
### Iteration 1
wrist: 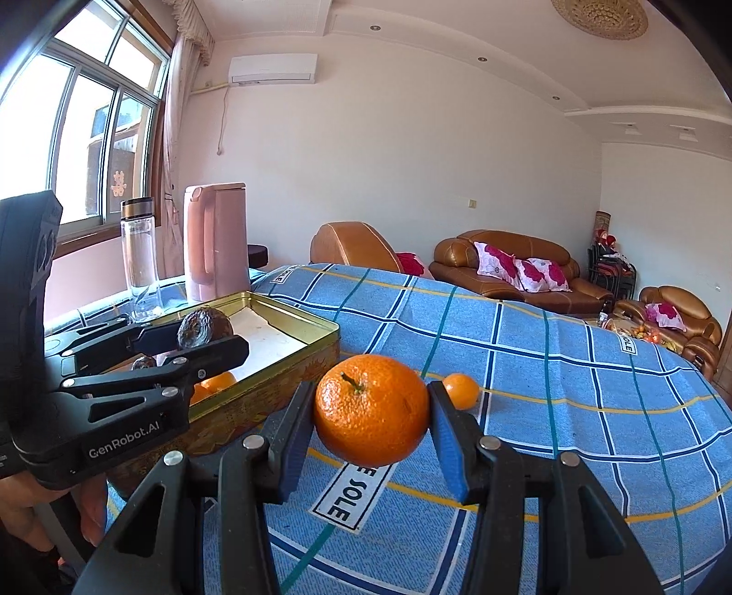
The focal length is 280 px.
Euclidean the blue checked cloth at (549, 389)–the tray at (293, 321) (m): 0.3

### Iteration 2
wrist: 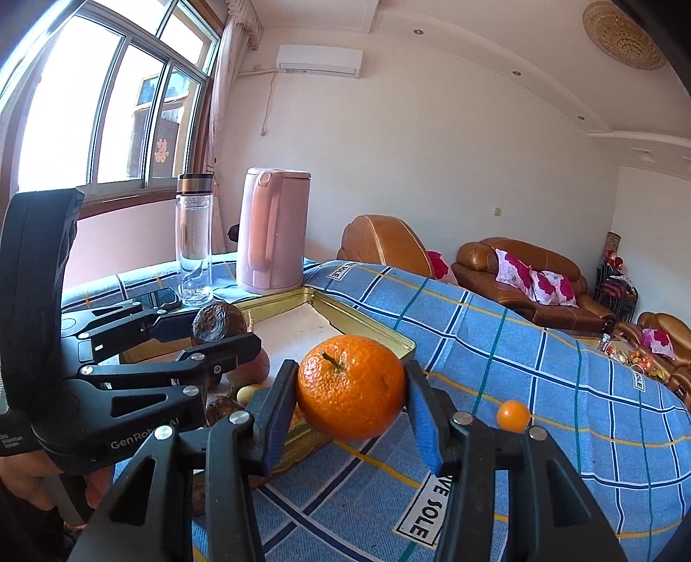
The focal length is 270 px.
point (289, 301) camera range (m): 0.4
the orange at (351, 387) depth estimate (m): 0.1
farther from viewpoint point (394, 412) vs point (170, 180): point (170, 180)
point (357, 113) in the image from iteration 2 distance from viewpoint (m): 2.0

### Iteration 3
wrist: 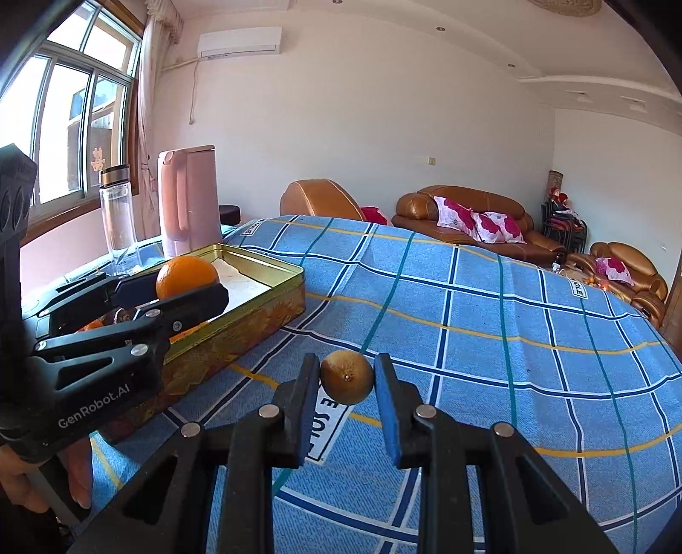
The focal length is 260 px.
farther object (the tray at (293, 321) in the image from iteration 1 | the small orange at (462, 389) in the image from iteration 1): tray
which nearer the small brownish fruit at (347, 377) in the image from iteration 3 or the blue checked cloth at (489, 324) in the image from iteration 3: small brownish fruit
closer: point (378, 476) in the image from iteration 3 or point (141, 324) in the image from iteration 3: point (141, 324) in the image from iteration 3
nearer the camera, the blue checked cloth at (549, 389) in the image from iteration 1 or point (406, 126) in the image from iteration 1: blue checked cloth at (549, 389) in the image from iteration 1
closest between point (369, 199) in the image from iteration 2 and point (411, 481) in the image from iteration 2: point (411, 481) in the image from iteration 2
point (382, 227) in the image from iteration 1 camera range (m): 2.6
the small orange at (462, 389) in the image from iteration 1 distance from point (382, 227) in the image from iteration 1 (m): 2.5
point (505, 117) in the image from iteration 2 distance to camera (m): 2.0
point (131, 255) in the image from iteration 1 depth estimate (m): 0.3
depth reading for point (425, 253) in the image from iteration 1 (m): 2.7
